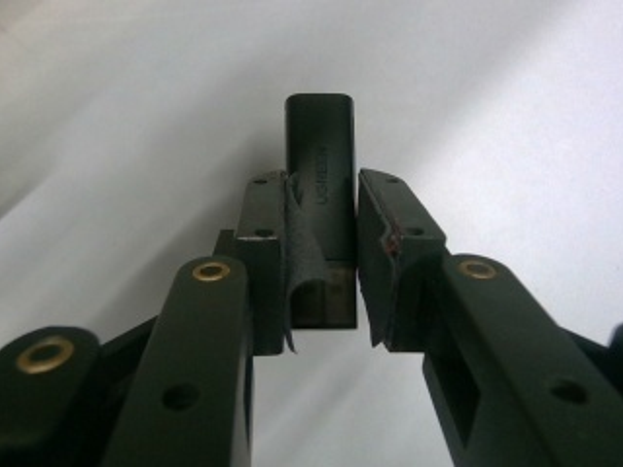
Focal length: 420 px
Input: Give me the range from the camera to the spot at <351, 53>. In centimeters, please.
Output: That's 15.4 centimeters.
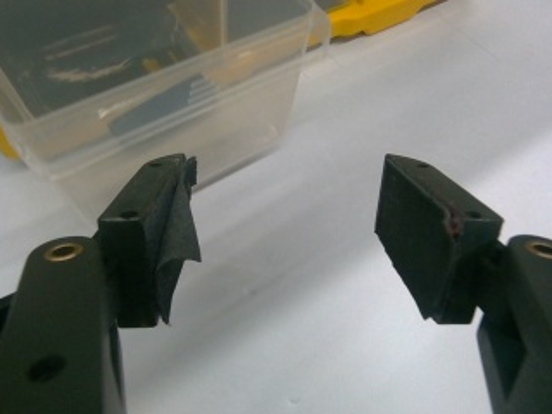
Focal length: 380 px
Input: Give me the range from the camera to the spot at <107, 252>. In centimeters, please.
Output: That's 7.8 centimeters.
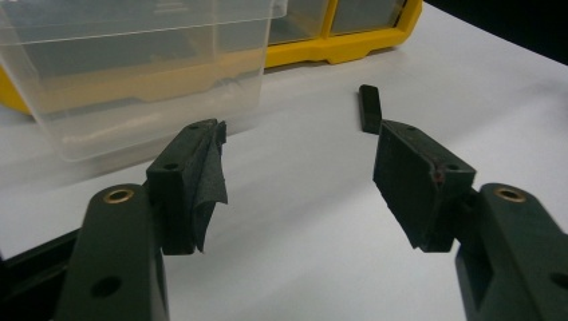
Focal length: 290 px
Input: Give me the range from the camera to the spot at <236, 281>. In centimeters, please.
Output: That's 14.0 centimeters.
